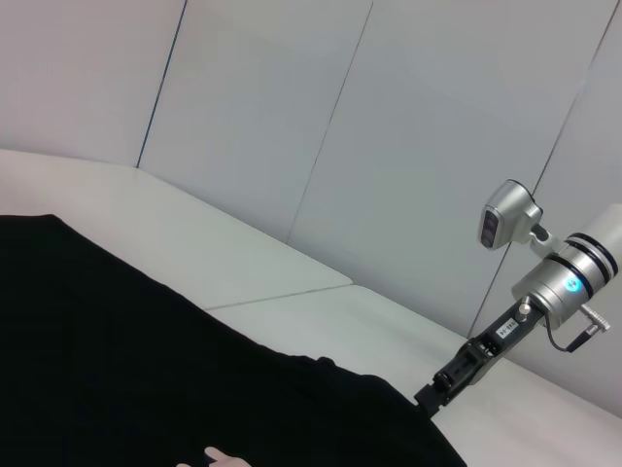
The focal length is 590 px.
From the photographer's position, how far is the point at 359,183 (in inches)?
40.92

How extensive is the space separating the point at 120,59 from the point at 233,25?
220 mm

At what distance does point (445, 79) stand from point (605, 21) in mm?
235

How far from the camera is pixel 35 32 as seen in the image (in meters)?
0.979

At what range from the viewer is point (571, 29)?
0.872 meters

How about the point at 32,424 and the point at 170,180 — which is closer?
the point at 32,424

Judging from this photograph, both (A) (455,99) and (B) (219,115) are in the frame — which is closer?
(A) (455,99)

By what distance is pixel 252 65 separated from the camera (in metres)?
1.111

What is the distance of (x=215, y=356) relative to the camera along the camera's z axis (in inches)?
22.23

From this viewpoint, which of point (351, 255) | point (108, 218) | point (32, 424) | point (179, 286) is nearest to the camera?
point (32, 424)

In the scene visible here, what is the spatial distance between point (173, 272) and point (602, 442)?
0.561 m

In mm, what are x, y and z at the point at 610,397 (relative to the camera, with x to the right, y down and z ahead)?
(448, 235, 874)

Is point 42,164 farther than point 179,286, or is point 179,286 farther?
point 42,164

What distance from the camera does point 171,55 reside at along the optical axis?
3.888 ft

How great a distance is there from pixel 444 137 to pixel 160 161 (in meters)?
0.578

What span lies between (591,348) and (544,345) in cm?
6.4

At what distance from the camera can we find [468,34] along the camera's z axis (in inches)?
36.96

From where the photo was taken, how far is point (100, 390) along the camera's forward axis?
0.447 meters

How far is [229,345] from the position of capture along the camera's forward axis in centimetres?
59.6

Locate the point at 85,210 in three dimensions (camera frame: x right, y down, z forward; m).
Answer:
(-0.314, -0.038, 0.854)

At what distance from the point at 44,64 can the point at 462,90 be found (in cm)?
69.6

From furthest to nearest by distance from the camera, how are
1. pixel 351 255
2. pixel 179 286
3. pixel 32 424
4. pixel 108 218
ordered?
1. pixel 351 255
2. pixel 108 218
3. pixel 179 286
4. pixel 32 424

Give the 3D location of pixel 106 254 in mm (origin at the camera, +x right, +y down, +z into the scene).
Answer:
(-237, 21, 713)
